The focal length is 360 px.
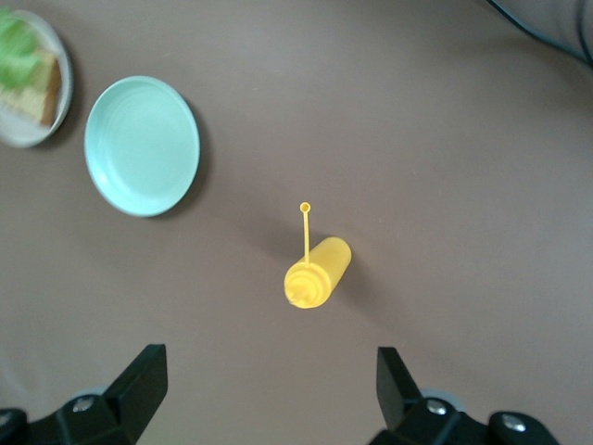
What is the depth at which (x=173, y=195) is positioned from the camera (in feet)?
1.737

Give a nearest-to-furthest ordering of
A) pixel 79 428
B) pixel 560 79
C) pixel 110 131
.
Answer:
1. pixel 79 428
2. pixel 560 79
3. pixel 110 131

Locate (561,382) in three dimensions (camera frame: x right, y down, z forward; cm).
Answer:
(31.3, 18.9, 42.4)

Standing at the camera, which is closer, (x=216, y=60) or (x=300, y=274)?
(x=300, y=274)

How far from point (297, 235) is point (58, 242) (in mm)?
443

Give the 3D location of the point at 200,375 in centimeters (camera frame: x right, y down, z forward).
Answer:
(-15.9, 24.5, 57.9)

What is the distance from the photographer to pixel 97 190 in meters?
0.586

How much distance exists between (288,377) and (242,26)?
1.640 feet

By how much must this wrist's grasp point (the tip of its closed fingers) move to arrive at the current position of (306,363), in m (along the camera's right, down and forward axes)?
(0.022, 0.143, 0.356)

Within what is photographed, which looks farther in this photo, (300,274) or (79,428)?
(300,274)

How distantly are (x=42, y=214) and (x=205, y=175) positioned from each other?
34.0 cm

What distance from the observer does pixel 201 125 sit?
514mm

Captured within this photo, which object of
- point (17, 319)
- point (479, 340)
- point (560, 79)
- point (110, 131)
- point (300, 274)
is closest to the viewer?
point (300, 274)

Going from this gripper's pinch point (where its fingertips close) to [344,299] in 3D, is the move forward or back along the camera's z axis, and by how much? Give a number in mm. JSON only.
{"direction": "forward", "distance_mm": 325}

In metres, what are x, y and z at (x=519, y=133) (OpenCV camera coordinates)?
(0.249, -0.103, 0.401)

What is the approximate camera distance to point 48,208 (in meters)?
0.623

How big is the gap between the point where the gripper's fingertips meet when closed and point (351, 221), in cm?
32.4

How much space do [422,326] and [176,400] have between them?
1.393ft

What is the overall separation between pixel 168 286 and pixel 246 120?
29.0 cm

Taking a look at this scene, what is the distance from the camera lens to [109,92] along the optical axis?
1.718ft

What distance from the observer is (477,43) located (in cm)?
40.1

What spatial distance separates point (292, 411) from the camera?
0.538 m

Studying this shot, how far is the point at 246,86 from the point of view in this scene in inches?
19.15

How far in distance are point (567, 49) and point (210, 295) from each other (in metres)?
0.541

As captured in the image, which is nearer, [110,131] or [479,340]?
[479,340]

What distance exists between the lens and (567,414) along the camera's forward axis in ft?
1.399

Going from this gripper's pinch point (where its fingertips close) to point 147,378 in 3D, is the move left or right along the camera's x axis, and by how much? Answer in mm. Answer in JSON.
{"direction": "left", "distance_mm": 45}
